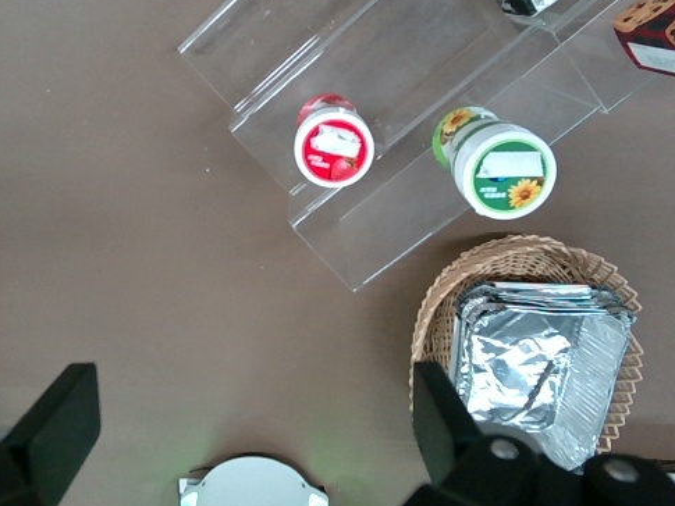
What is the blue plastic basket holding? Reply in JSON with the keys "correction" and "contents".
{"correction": "The basket is not blue plastic; it is tan and woven like wicker.", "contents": "a shiny silver foil-like package"}
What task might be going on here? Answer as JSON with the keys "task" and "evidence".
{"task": "possibly picking up or sorting packaged items between a clear stand and a basket", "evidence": "dark gripper parts are at the bottom edge, small containers are on the clear stand, and a package is in the basket"}
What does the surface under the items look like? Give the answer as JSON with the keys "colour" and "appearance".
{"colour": "brownish grey", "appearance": "plain, smooth and flat, with a few small specks"}
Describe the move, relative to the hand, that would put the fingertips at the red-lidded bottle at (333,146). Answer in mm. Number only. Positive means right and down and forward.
+37, -49, +220
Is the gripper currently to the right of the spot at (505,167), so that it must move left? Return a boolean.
false
